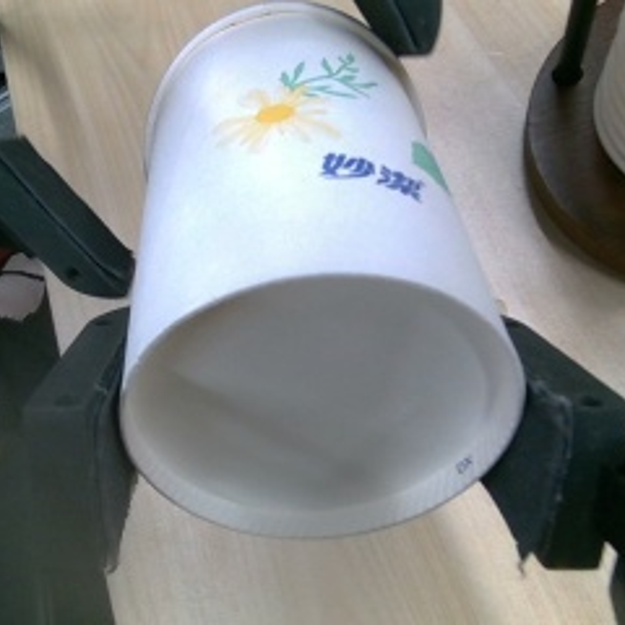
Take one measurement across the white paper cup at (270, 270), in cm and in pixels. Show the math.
Actual span: about 8.3 cm
Edge pixels: (185, 52), (372, 528)
Span in the image = sqrt((372 - 185)^2 + (528 - 52)^2) = 511 px
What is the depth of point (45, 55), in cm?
27.7
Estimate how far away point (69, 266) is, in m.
0.119
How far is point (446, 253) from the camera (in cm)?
6.3
